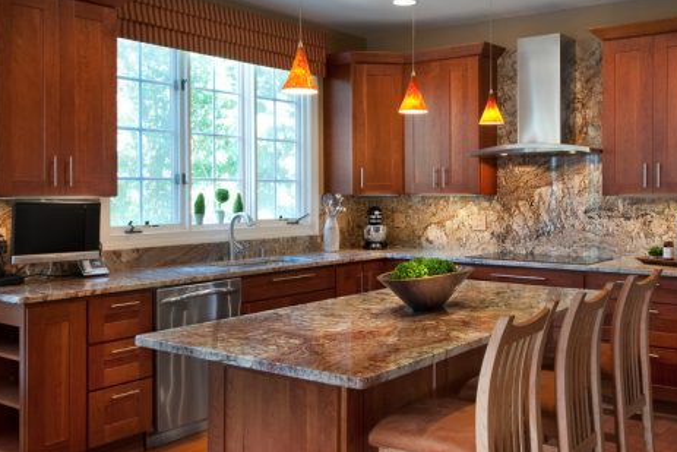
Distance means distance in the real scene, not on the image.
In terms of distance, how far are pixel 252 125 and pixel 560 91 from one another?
2.13 metres

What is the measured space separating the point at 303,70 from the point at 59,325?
1606 mm

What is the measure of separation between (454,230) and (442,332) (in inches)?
132

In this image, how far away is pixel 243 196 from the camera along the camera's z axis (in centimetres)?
518

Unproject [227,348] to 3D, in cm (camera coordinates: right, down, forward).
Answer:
(-33, 37, 224)

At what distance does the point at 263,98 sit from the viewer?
530cm

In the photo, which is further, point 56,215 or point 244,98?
point 244,98

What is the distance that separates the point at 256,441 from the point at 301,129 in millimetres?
3592

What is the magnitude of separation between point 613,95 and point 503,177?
3.49 ft

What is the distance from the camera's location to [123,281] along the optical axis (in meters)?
3.73

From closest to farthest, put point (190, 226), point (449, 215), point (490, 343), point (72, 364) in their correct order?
point (490, 343) < point (72, 364) < point (190, 226) < point (449, 215)

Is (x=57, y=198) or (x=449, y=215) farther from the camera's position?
(x=449, y=215)

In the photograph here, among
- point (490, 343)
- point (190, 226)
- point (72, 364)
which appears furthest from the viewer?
point (190, 226)

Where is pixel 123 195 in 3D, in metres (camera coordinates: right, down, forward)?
(-1.26, -0.18, 4.38)

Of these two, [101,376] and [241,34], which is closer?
[101,376]

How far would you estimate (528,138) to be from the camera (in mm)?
5030

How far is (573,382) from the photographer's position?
2.61m

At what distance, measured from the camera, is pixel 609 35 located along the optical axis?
4.67 metres

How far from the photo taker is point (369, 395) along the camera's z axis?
7.84 feet

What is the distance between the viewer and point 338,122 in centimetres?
569

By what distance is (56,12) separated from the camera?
3670 mm

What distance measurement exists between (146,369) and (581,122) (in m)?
3.29

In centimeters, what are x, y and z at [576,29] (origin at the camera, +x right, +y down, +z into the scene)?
(166, -136, 509)
